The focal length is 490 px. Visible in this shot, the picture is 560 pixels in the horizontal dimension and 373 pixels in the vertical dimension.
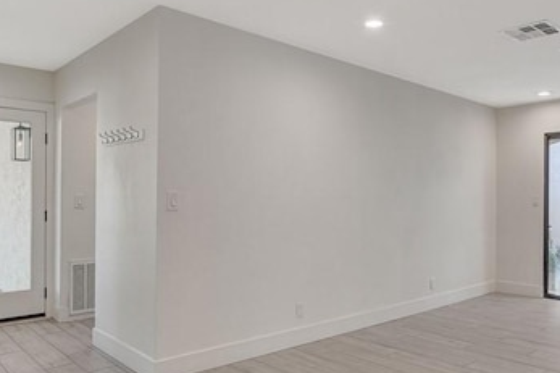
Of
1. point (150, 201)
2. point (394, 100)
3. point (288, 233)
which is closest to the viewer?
point (150, 201)

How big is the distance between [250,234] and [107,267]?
4.16ft

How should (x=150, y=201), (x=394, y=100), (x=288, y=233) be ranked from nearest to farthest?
(x=150, y=201)
(x=288, y=233)
(x=394, y=100)

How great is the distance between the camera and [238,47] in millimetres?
4076

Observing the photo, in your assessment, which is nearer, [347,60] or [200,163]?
[200,163]

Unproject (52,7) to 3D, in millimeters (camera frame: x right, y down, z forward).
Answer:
(-1645, -1306, 3715)

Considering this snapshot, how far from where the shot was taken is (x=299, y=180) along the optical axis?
4.50m

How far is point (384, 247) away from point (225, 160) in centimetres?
226

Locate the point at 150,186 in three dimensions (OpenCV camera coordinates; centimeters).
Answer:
(-94, 0, 368)

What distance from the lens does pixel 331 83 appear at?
4.80 meters

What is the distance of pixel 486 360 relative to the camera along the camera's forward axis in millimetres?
3931

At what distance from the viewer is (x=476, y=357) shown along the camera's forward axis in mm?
4017

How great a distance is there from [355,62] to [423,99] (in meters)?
1.36

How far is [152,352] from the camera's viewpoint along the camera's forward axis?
361 centimetres

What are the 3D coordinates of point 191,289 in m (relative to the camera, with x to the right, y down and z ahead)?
(-0.66, 0.79, 3.75)

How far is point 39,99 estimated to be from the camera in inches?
218

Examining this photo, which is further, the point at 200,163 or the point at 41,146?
the point at 41,146

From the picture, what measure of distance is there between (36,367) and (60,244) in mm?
1721

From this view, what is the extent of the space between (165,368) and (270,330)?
99cm

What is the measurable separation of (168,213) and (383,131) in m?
2.72

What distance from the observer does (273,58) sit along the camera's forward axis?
4.33m

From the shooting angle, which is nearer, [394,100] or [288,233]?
[288,233]

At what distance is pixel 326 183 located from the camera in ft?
15.5
